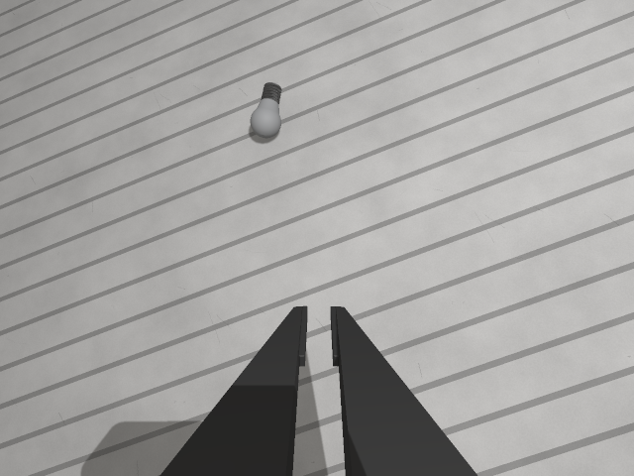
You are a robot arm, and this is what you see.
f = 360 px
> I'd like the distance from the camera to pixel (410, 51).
0.274m
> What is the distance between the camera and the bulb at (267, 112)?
0.256m
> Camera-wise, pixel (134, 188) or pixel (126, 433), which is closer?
pixel (126, 433)
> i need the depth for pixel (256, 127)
0.259m
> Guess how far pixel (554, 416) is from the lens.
0.204m
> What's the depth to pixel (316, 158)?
0.266m
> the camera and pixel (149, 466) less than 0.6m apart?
yes
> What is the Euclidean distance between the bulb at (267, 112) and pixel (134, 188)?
0.123m
